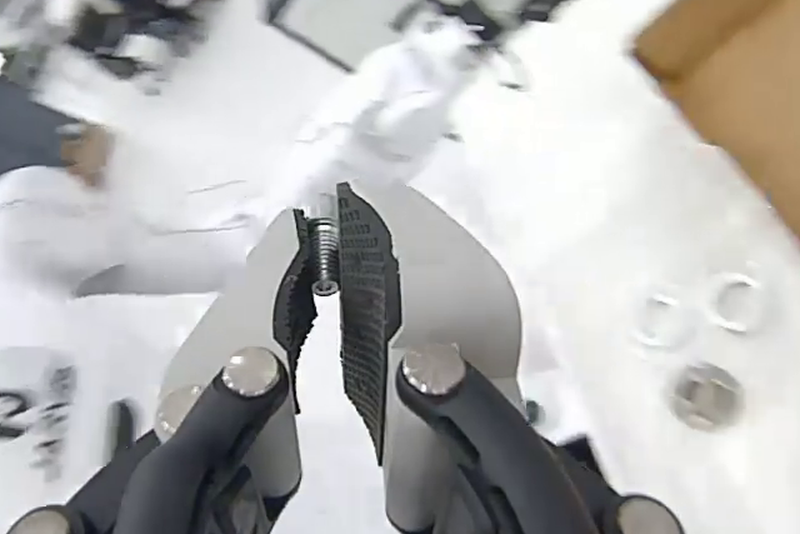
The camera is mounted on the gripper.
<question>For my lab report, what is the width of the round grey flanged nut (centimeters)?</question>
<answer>5.6</answer>
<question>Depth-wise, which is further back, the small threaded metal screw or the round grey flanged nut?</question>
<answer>round grey flanged nut</answer>
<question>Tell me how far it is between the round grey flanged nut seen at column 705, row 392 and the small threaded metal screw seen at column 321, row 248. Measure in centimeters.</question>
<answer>48.0</answer>
